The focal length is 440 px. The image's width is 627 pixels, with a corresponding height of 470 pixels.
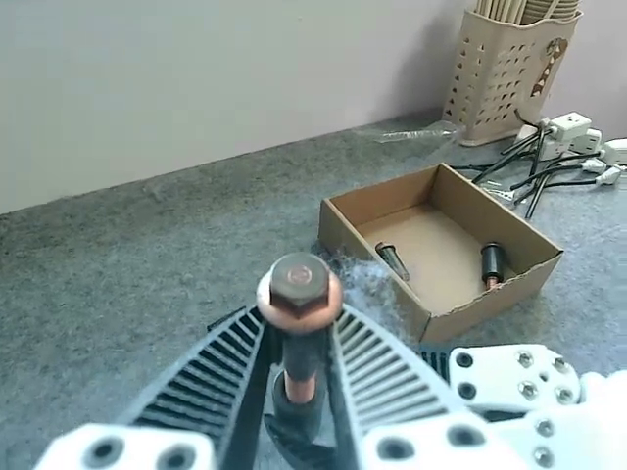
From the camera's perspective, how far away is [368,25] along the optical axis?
537 millimetres

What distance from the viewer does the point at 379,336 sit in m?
0.109

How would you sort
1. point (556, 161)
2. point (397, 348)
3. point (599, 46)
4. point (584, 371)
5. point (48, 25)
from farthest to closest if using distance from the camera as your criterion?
point (599, 46), point (556, 161), point (48, 25), point (584, 371), point (397, 348)

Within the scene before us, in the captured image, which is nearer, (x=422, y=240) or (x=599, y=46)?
(x=422, y=240)

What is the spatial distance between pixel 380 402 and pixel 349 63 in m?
0.531

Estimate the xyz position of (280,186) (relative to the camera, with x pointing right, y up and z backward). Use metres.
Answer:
(-0.038, 0.056, -0.510)

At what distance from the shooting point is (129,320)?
1.169ft

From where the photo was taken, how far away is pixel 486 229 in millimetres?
439

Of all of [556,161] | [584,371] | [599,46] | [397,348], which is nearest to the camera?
[397,348]

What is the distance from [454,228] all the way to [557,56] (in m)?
0.298

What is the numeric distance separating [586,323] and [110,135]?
485mm

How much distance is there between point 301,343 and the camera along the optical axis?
11.8 cm

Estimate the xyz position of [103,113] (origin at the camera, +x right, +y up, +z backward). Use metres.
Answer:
(-0.208, 0.120, -0.439)

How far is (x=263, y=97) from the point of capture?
522 mm

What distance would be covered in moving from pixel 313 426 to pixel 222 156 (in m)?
0.436

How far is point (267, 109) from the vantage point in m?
0.535

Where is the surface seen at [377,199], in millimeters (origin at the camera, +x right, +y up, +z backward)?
(65, 36, -449)

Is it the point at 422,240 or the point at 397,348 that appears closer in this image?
the point at 397,348

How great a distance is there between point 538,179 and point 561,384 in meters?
0.452

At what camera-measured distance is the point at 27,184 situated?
0.442 m

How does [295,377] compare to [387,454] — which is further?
[295,377]

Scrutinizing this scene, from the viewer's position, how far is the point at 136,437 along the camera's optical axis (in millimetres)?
75

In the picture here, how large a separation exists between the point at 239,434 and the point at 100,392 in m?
0.269
